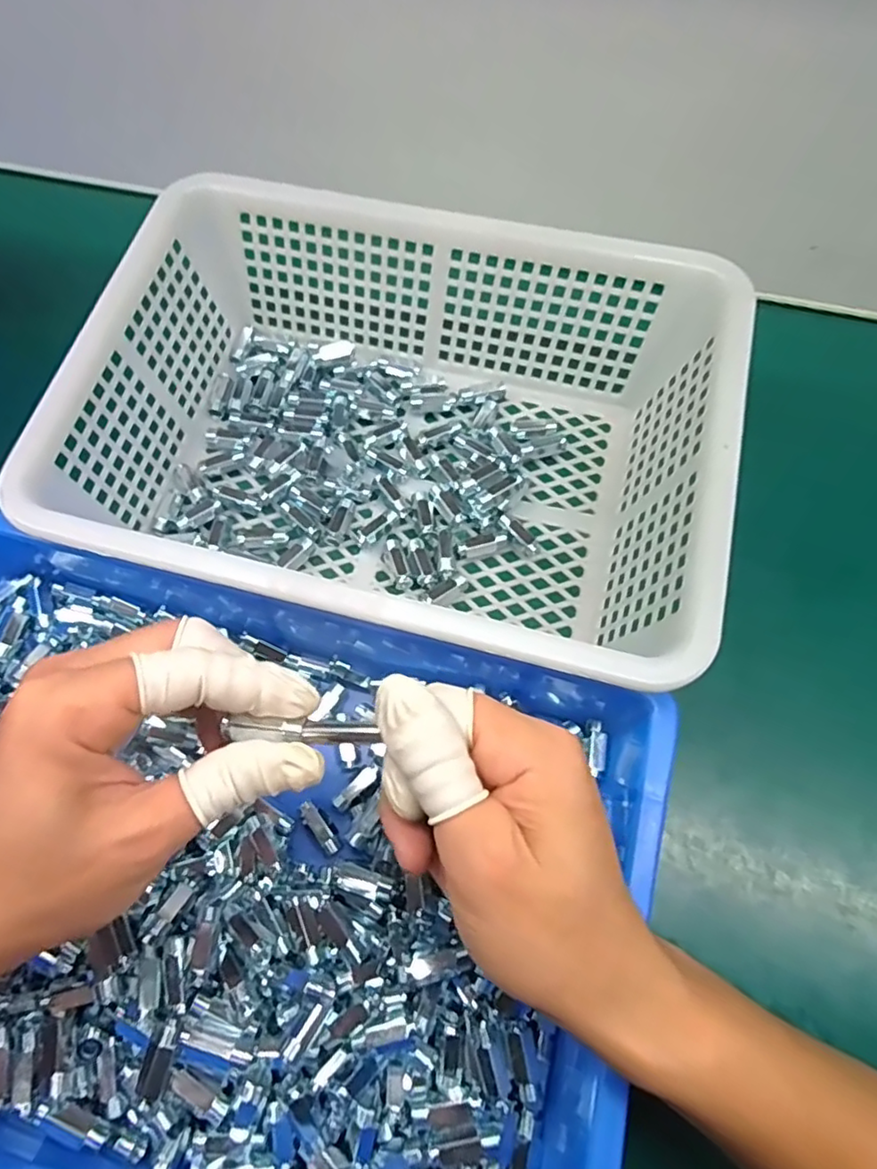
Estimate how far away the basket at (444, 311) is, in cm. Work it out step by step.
Opposite edges: (25, 423), (727, 597)
Actual span: about 38.5 cm
Span in pixels = sqrt((727 - 25)^2 + (597 - 423)^2) = 723 px
Focal length: about 620 px
Distance = focal length * actual span / span in pixels = 620 * 38.5 / 723 = 33.0 cm
